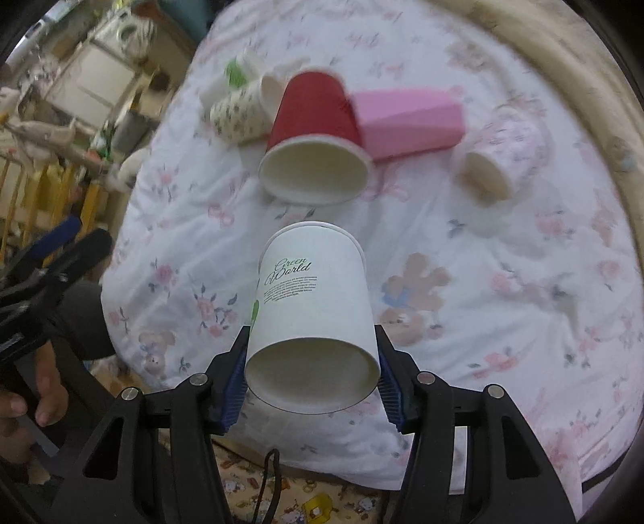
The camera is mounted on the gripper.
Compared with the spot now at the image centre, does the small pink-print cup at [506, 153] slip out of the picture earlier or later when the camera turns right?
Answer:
later
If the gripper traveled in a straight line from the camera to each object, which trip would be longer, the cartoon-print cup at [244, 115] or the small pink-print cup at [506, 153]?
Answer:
the cartoon-print cup
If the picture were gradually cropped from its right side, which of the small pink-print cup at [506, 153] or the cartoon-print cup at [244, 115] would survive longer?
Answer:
the cartoon-print cup
